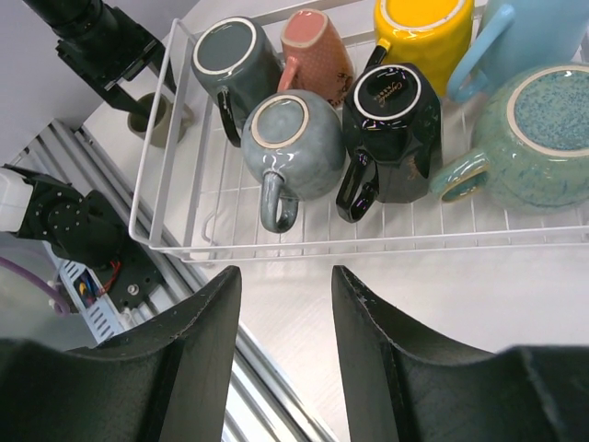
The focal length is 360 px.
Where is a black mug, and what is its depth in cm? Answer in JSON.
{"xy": [391, 105], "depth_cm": 25.3}
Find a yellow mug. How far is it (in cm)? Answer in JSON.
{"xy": [421, 32], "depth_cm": 29.4}
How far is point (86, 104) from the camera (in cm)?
66.2
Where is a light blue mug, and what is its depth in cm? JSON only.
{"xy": [525, 34], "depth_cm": 27.3}
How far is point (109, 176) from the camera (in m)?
0.552
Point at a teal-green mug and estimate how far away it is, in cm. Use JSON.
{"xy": [528, 156], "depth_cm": 24.0}
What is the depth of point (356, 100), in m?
0.261
